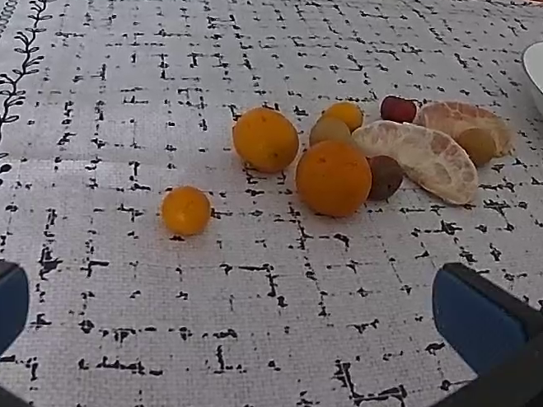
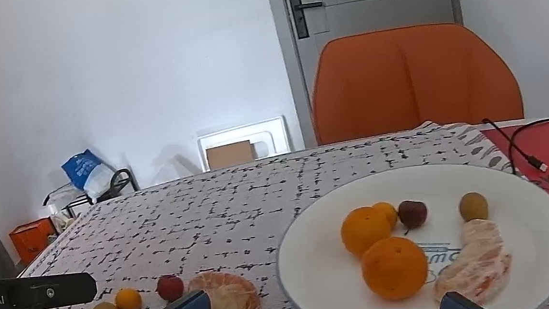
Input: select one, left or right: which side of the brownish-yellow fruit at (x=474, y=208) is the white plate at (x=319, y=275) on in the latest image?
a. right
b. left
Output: b
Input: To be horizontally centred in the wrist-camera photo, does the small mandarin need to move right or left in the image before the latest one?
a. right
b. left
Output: a
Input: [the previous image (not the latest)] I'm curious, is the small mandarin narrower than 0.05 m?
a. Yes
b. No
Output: a
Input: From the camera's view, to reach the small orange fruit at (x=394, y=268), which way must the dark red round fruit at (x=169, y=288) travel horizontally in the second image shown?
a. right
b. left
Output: a
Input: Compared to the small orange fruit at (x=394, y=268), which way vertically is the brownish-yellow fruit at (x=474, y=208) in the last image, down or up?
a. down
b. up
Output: b
